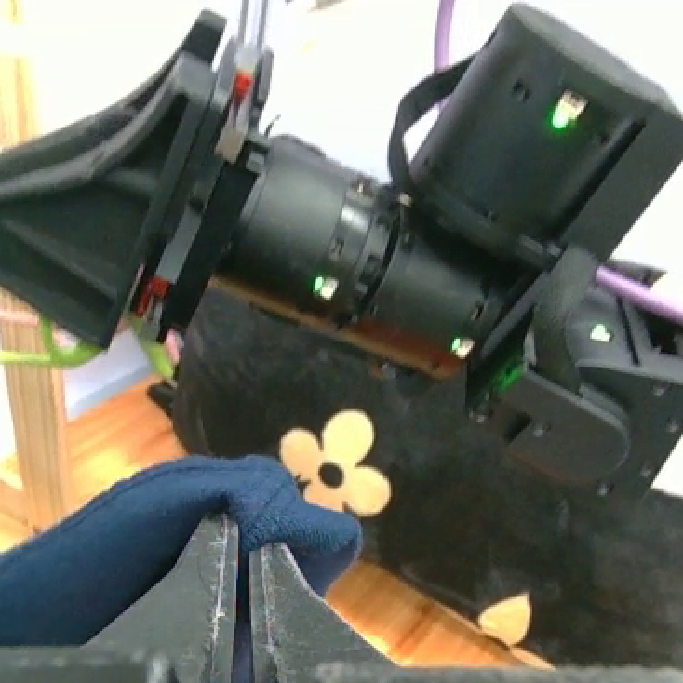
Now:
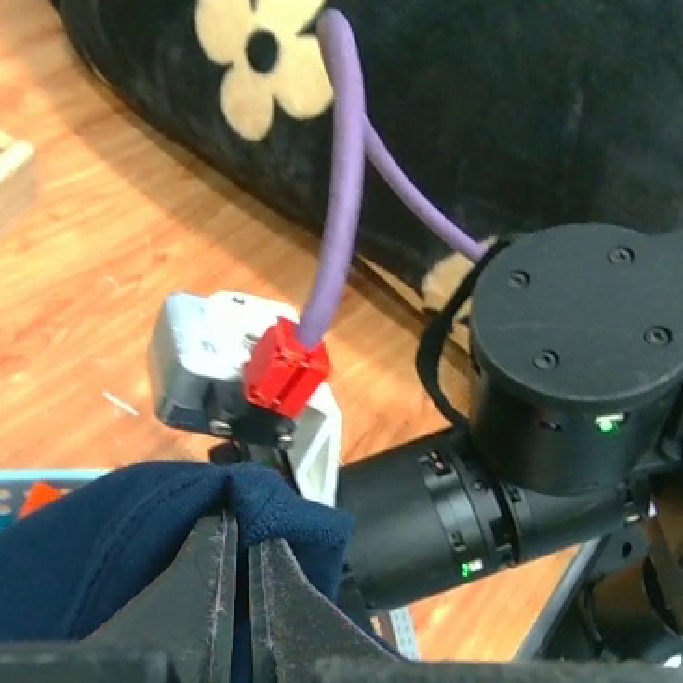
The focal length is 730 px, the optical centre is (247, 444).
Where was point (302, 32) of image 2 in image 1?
[359, 464]
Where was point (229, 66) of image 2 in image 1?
[308, 482]
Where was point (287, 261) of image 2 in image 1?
[366, 598]
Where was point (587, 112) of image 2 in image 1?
[572, 514]
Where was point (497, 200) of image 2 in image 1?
[522, 569]
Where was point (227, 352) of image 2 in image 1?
out of view
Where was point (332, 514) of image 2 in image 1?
moved
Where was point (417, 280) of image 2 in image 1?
[473, 618]
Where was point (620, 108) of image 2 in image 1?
[595, 512]
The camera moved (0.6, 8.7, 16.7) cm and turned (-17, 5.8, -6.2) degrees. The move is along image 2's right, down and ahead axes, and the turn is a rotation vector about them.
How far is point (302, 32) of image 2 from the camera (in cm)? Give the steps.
Same point in image 1: (359, 464)
Lens distortion: small
With the camera's turn undone = (359, 464) rotated by (17, -5.8, 6.2) degrees = (296, 252)
Disparity in y = 252 - 32 = 220 px
Pixels from centre = 252 - 444 = -192 px
Depth = (focal length * move down - pixels from centre * move ahead) / disparity = (730 * 8.7 - (-192) * 16.7) / 220 = (6351 - (-3206.4)) / 220 = 9557.4 / 220 = 43.4 cm
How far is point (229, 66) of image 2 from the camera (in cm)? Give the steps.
Same point in image 1: (308, 482)
Lens distortion: small
With the camera's turn undone = (308, 482) rotated by (17, -5.8, 6.2) degrees = (242, 265)
Disparity in y = 265 - 66 = 199 px
Pixels from centre = 265 - 444 = -179 px
Depth = (focal length * move down - pixels from centre * move ahead) / disparity = (730 * 8.7 - (-179) * 16.7) / 199 = (6351 - (-2989.3)) / 199 = 9340.3 / 199 = 46.9 cm
